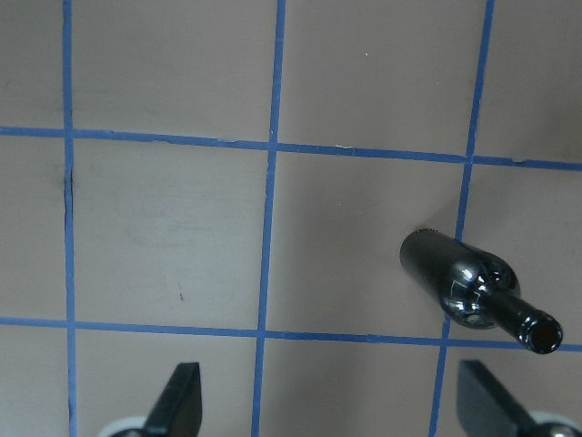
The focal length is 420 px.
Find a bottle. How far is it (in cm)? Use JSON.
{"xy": [474, 284], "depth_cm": 36.3}
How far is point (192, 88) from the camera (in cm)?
49.0
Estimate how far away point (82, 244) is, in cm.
51.6
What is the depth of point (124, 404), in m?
0.551
